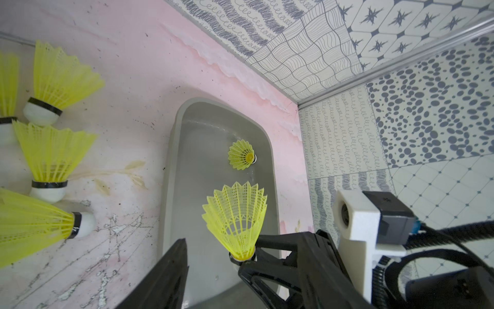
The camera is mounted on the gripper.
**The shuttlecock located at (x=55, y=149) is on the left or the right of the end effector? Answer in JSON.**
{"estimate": "left"}

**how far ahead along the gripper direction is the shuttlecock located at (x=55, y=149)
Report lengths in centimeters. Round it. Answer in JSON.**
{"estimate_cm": 10}

